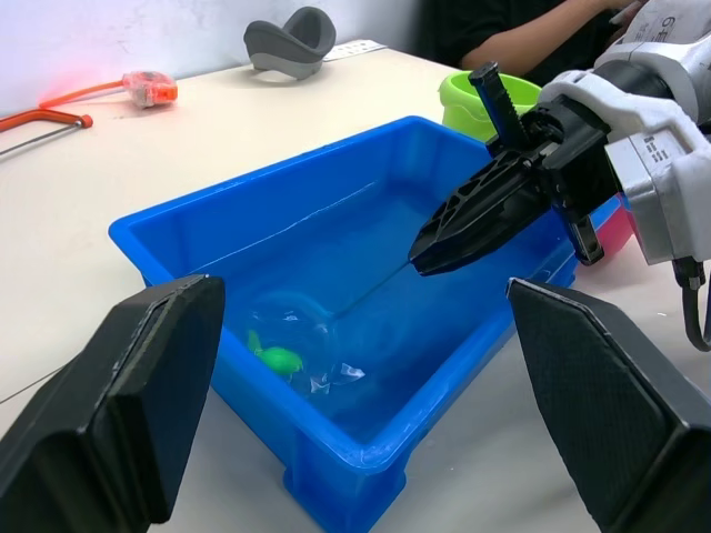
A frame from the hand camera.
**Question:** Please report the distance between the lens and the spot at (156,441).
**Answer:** Its depth is about 6.3cm.

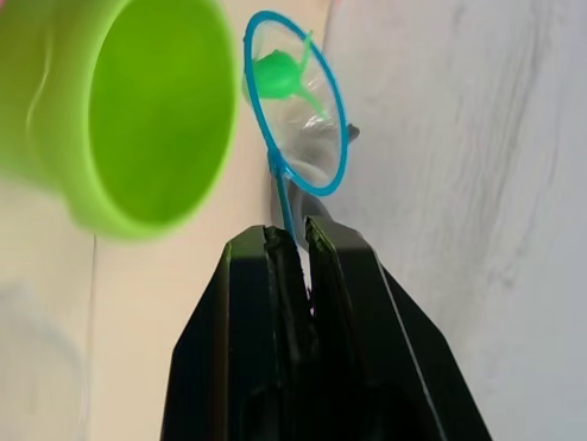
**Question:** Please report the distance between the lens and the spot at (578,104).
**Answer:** Its depth is about 52.4cm.

